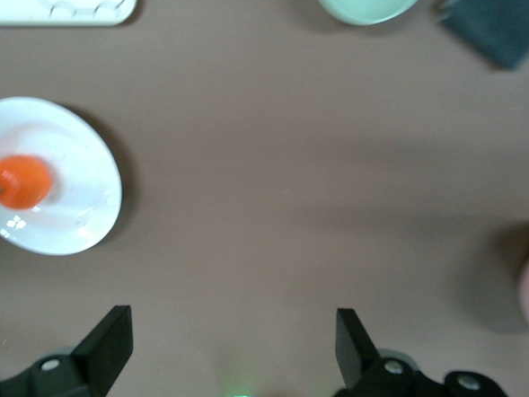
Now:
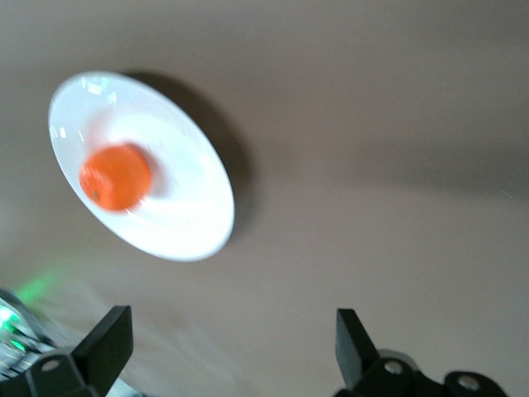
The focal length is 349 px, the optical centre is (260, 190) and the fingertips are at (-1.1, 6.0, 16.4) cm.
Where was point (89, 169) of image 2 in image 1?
out of view
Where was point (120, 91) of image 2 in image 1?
[44, 113]
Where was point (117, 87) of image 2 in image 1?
[42, 109]
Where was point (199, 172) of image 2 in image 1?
[92, 184]
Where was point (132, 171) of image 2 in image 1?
[37, 177]
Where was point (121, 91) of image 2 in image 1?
[45, 113]
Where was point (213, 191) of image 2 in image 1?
[104, 196]
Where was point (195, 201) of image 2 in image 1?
[85, 206]
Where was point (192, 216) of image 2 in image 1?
[80, 219]
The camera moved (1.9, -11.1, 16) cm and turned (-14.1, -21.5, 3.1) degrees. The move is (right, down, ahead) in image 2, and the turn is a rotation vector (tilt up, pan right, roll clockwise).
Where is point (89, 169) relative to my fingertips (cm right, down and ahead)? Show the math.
Match in image 1: out of view, so can't triangulate
Estimated depth ≈ 35.9 cm
Right of the camera = (x - centre x) · depth / focal length = (89 - 260) · 35.9 / 349 = -17.6 cm
Down from the camera = (y - centre y) · depth / focal length = (169 - 190) · 35.9 / 349 = -2.2 cm
From the fingertips = (right, down, depth) - fingertips = (-17.6, -2.2, 35.9) - (-1.1, 6.0, 16.4) = (-16.5, -8.2, 19.5) cm
Between the fingers? no
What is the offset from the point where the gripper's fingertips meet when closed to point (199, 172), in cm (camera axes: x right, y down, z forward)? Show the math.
Match in image 1: (92, 184)
Lens distortion: small
With the camera's turn undone = (92, 184) rotated by (14.1, 21.5, -3.1) degrees = (230, 105)
Shift in y = 105 - 172 = -67 px
Pixels from centre = 105 - 190 = -85 px
Depth = (focal length · move down - pixels from centre · move ahead) / shift = (349 · (-11.1) - (-85) · 16) / (-67) = (-3873.9 - (-1360)) / (-67) = -2513.9 / (-67) = 37.5 cm
Right of the camera = (x - centre x) · depth / focal length = (199 - 260) · 37.5 / 349 = -6.6 cm
Down from the camera = (y - centre y) · depth / focal length = (172 - 190) · 37.5 / 349 = -1.9 cm
From the fingertips = (right, down, depth) - fingertips = (-6.6, -1.9, 37.5) - (-1.1, 6.0, 16.4) = (-5.5, -7.9, 21.1) cm
Between the fingers? no
